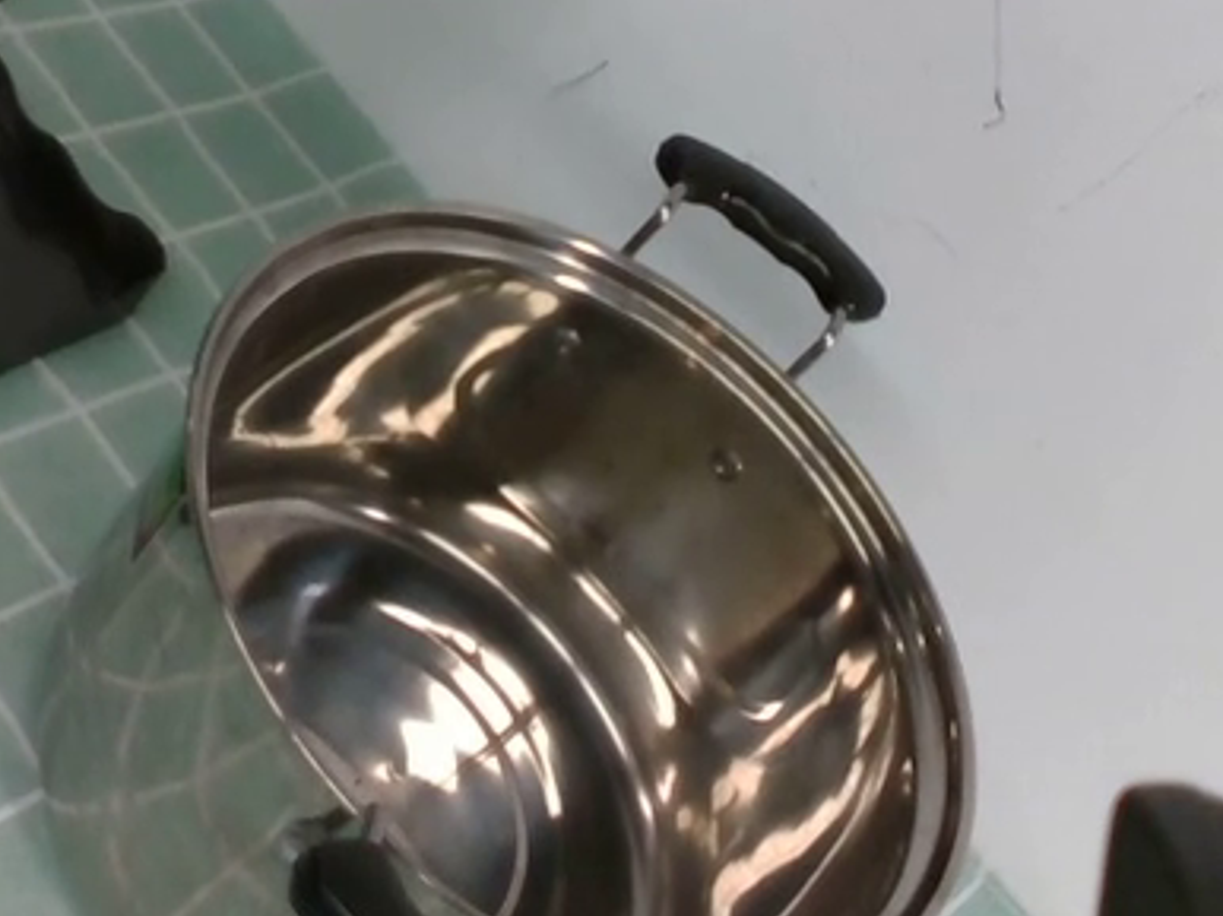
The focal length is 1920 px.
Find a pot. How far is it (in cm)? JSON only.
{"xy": [505, 714], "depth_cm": 57.9}
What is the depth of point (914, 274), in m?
0.618
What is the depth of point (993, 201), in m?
0.594
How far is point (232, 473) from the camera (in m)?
0.525
